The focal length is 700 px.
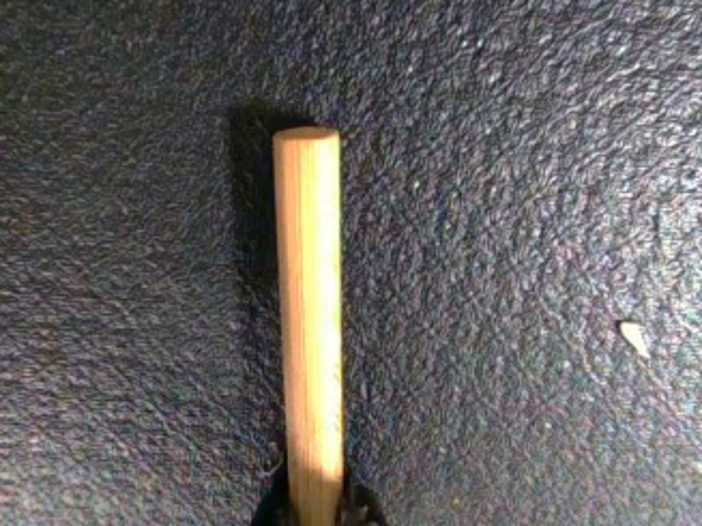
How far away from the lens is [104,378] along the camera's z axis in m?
0.09

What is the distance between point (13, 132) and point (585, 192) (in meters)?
0.07

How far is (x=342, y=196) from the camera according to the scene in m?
0.08

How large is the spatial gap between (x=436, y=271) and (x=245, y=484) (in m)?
0.04

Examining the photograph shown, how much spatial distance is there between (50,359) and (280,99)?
0.04 m

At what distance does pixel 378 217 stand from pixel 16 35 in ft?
0.14

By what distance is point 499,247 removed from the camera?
3.36 inches

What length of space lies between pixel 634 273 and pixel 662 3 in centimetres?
3.2

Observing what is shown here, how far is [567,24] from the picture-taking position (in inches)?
3.05

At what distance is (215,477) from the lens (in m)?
0.09

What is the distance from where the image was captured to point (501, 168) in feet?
0.27

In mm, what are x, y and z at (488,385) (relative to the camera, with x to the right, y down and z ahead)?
(18, 16, 92)

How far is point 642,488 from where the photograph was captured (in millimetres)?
101

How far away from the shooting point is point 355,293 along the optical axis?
3.35 inches

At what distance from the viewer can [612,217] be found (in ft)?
0.28

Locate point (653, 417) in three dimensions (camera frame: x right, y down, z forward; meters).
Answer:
(0.042, 0.021, 0.097)

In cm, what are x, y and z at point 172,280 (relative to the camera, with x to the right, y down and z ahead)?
(-2.1, 0.2, 8.2)
